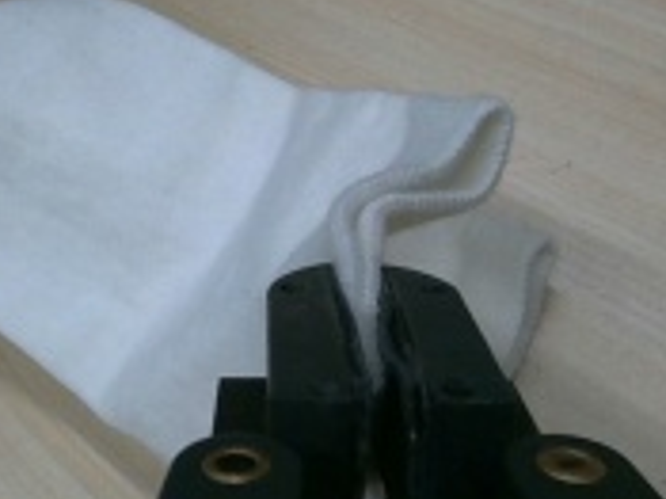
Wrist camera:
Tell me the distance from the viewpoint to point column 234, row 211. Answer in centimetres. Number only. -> 16.1
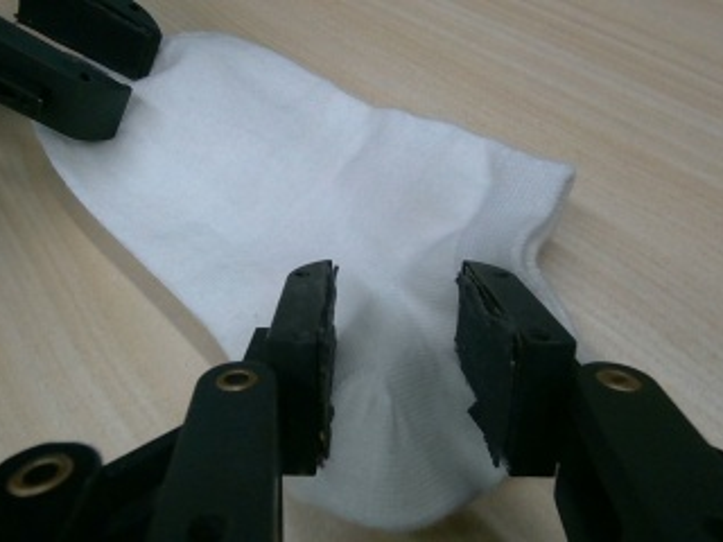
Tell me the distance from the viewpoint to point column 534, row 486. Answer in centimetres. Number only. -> 9.4
